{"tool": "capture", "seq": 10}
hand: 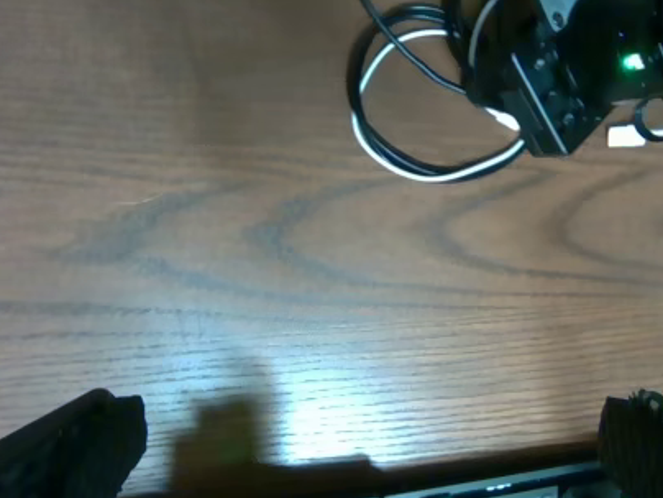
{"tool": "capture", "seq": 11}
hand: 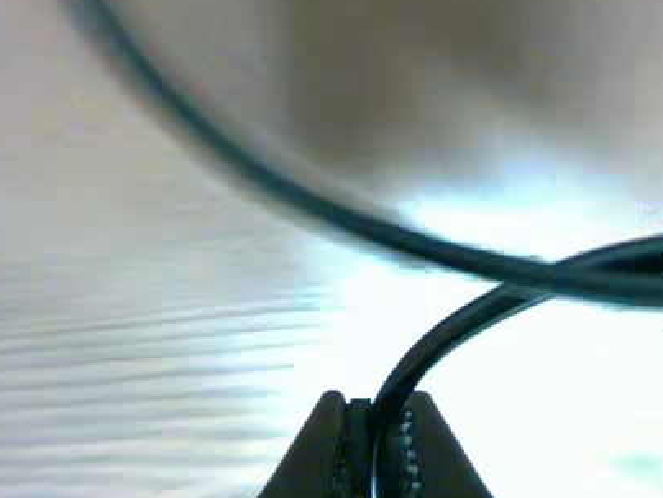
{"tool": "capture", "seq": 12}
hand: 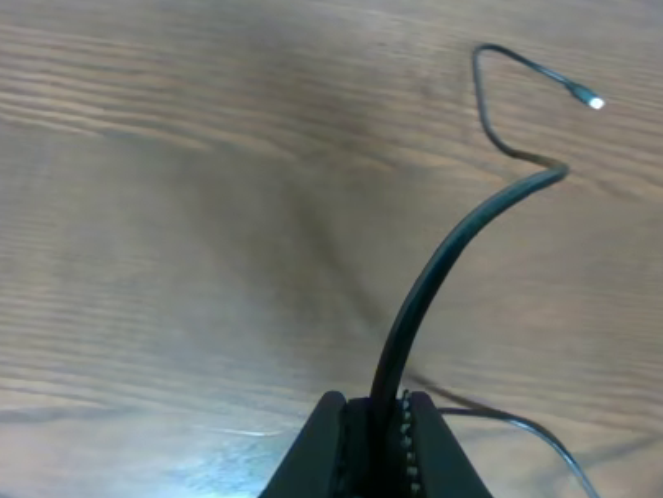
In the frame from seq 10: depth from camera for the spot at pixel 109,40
Maybe 0.329 m.
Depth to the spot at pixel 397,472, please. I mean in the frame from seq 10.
Approximately 0.368 m.
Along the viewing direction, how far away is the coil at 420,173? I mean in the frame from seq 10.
About 0.360 m.
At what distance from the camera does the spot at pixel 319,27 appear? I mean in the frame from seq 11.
It's about 0.124 m away.
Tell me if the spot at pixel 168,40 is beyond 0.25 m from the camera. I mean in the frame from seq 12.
Yes
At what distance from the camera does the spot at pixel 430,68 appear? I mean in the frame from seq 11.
0.123 m.
